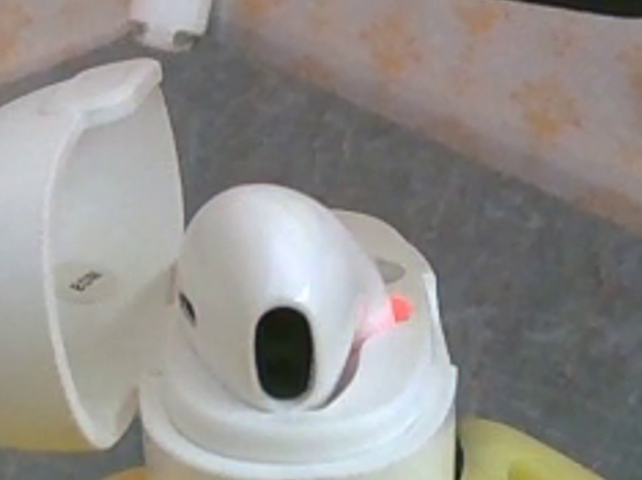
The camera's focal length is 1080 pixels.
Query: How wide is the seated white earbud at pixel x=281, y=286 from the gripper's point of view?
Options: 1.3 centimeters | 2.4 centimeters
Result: 1.3 centimeters
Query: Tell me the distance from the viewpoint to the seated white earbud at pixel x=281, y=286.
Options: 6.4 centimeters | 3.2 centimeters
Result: 6.4 centimeters
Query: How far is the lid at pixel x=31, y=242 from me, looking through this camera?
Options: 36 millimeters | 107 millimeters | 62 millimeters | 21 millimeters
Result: 62 millimeters
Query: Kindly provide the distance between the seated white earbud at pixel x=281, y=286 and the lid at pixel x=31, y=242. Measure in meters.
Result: 0.015 meters
